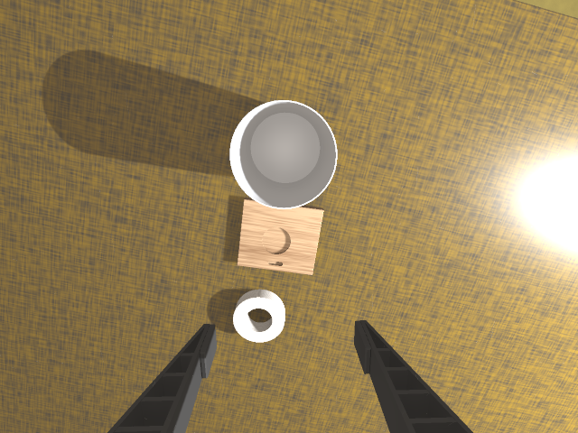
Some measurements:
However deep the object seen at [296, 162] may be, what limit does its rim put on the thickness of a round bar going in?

8.2 cm

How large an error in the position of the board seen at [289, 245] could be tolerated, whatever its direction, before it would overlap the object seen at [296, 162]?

2.0 cm

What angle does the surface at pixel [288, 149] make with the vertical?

90 deg

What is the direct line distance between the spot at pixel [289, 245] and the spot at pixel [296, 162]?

9.3 cm

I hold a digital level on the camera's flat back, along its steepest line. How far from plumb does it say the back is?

74 deg

